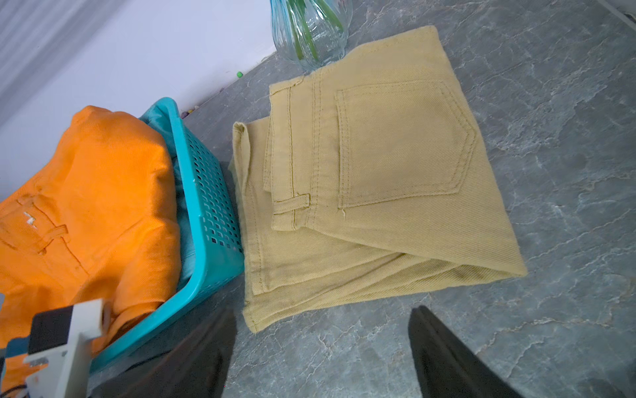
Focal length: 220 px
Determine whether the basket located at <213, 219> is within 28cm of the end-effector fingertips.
yes
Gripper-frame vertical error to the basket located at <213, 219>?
3.8cm down
